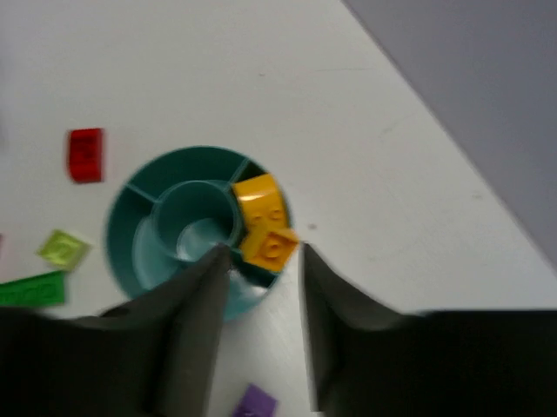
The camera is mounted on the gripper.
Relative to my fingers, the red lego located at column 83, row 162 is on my left.
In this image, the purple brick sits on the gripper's left.
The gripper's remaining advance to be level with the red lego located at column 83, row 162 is 185 millimetres.
